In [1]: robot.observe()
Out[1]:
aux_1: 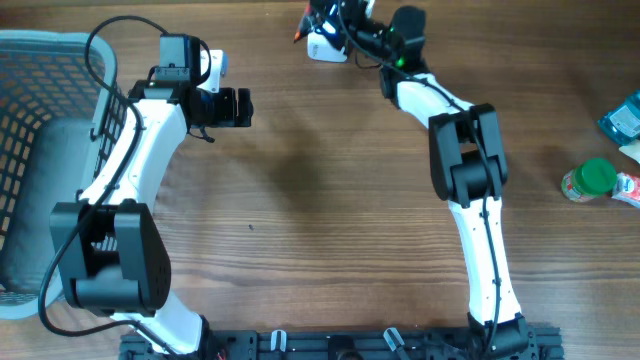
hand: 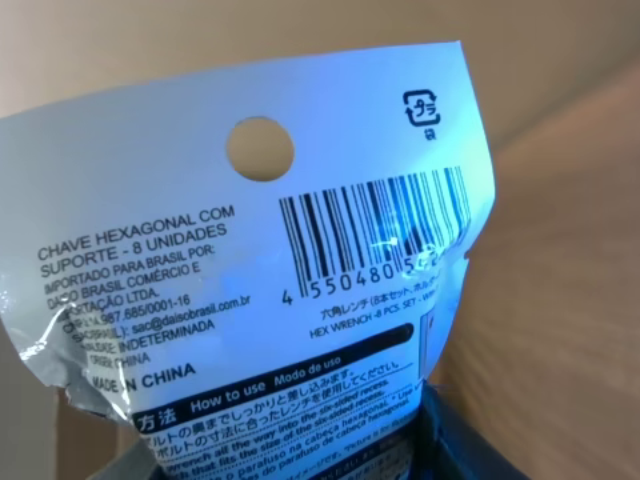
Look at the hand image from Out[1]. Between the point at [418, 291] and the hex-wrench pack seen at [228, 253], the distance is 3 centimetres.
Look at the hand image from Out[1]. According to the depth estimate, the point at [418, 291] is 7 centimetres from the camera.
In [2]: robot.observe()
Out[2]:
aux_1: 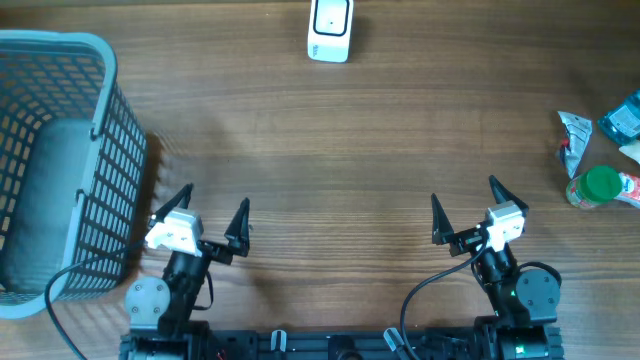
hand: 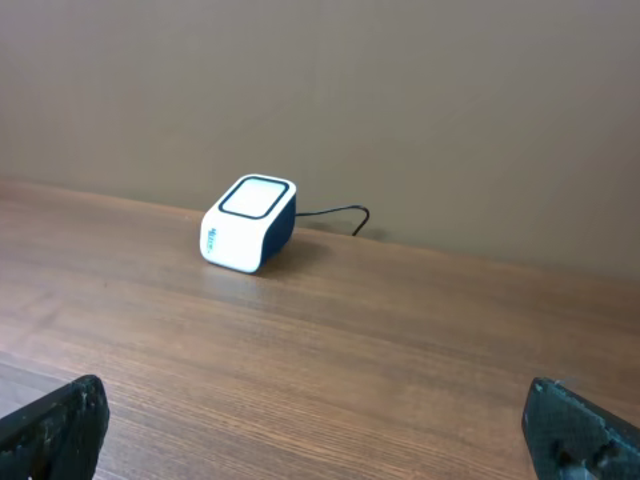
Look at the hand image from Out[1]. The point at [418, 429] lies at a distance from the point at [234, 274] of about 5 centimetres.
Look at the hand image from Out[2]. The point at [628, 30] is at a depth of 48 centimetres.
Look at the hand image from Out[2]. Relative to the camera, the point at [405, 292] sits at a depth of 51 centimetres.
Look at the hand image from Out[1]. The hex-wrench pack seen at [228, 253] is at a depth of 6 centimetres.
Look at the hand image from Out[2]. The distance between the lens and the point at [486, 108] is 55 centimetres.
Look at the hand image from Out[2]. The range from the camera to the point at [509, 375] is 39 centimetres.
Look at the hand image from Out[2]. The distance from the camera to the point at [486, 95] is 54 centimetres.
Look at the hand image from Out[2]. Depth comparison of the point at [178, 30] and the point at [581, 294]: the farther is the point at [178, 30].
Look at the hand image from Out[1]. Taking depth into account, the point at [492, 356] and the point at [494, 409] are 5 centimetres apart.
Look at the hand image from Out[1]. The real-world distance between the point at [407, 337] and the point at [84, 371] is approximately 5 centimetres.
